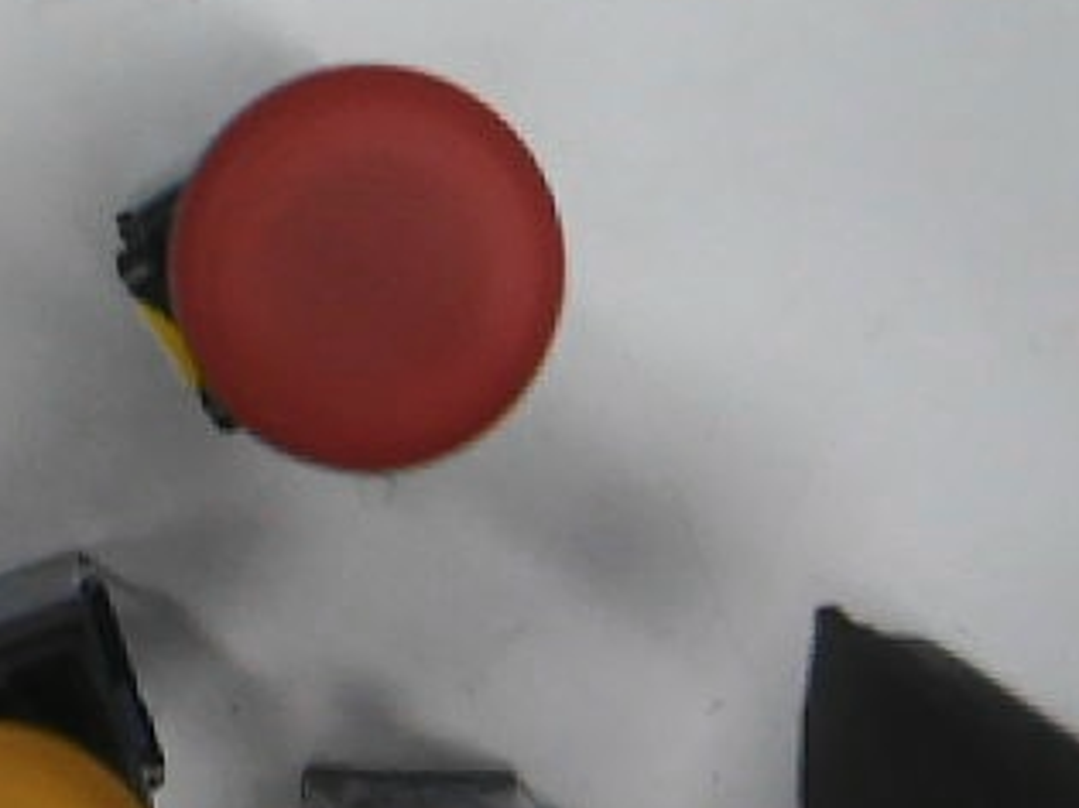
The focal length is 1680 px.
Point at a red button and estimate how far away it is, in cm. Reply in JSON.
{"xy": [364, 234], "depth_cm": 16.2}
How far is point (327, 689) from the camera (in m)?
0.24
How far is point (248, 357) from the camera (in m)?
0.16
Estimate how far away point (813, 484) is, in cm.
24.9
